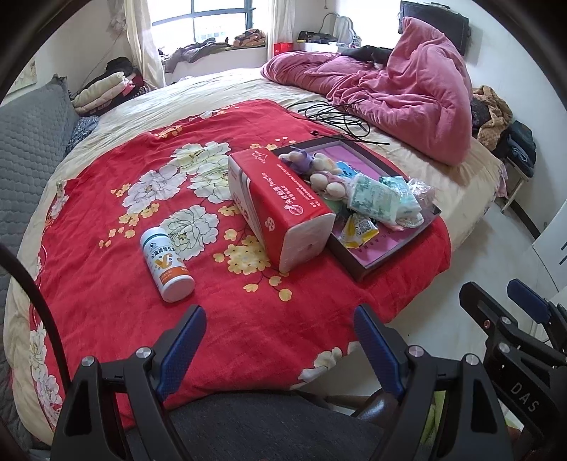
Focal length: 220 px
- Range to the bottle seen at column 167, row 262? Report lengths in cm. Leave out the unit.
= 25.2
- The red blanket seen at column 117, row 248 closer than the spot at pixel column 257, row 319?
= no
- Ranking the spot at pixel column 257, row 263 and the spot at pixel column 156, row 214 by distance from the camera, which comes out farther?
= spot at pixel column 156, row 214
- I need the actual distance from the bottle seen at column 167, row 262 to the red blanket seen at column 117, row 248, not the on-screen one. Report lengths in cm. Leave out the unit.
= 15.4
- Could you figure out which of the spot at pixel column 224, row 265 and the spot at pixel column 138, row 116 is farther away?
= spot at pixel column 138, row 116
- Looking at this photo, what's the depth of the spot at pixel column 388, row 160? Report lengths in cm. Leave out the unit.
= 43.6
